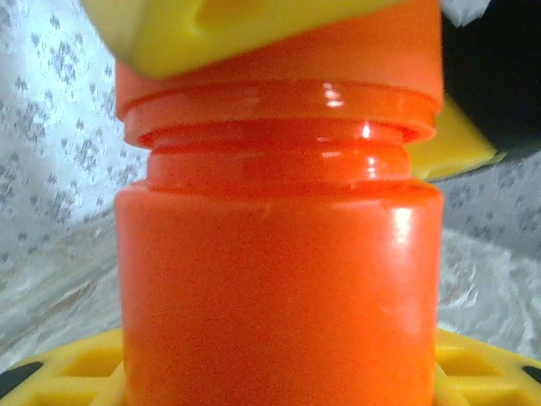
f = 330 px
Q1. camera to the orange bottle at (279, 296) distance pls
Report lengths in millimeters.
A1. Approx. 45 millimeters.

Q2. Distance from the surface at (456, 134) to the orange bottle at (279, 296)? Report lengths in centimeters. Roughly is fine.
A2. Approx. 8 centimeters.

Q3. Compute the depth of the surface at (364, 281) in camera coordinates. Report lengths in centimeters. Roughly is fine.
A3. Approx. 5 centimeters.

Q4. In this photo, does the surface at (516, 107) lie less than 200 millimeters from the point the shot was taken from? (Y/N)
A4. Y.

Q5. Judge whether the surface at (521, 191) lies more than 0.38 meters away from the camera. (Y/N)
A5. Y.

